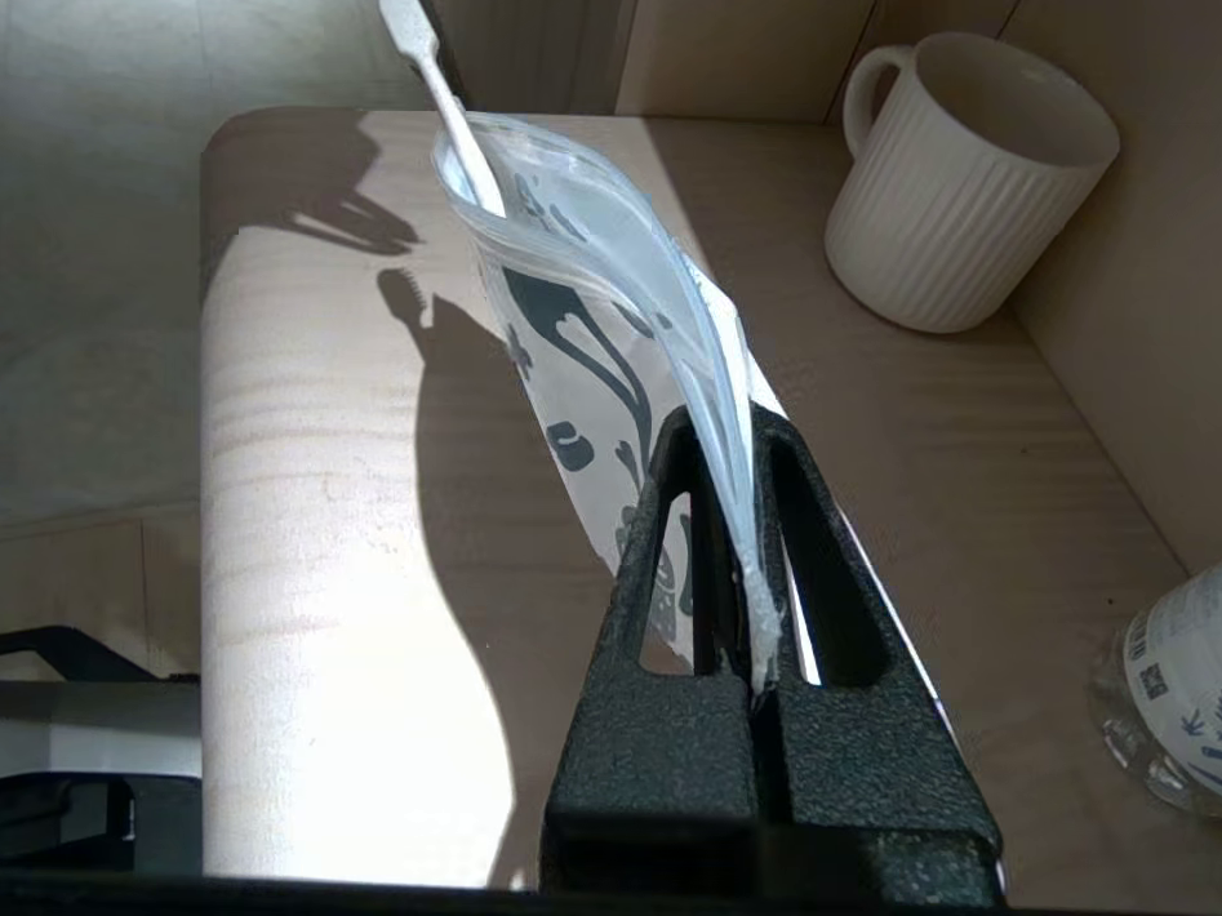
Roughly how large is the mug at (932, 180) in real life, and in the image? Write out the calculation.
True span ≈ 12.5 cm
Edges: (849, 289), (1030, 54)
Apparent span = √((1030 - 849)² + (289 - 54)²) = 297 px
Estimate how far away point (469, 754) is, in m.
0.23
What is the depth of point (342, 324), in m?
0.31
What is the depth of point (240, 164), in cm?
35.1
